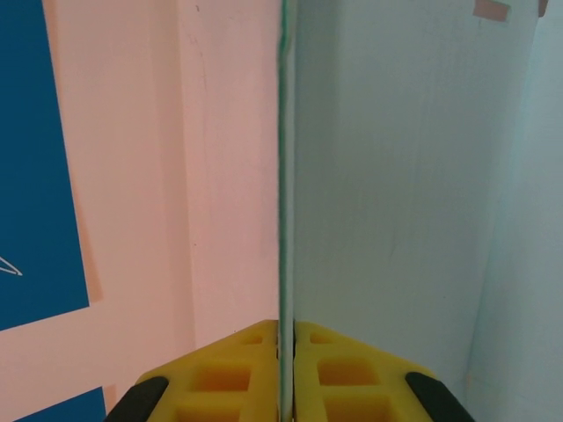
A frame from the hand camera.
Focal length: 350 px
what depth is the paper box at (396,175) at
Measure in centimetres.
17.2
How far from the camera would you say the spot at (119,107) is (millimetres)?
393
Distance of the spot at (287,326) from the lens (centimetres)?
8.5
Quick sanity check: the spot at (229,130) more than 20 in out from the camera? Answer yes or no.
no
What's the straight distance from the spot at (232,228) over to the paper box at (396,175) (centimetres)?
21.4
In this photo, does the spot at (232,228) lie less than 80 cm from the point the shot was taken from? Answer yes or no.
yes
